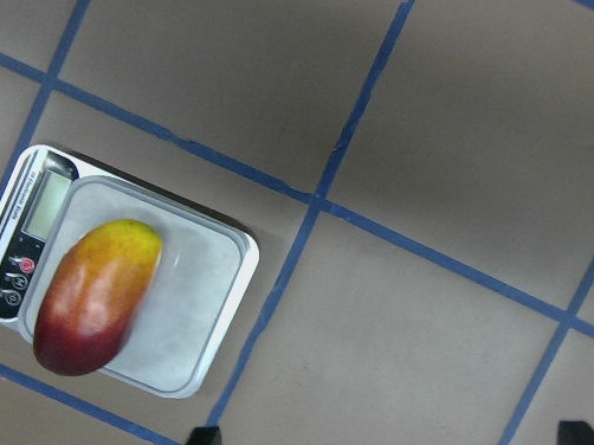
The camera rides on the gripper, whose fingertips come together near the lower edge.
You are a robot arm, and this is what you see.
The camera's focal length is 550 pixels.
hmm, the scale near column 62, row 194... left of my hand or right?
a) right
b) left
b

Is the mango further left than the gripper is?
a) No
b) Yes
b

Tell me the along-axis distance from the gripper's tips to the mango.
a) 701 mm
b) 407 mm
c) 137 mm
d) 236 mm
d

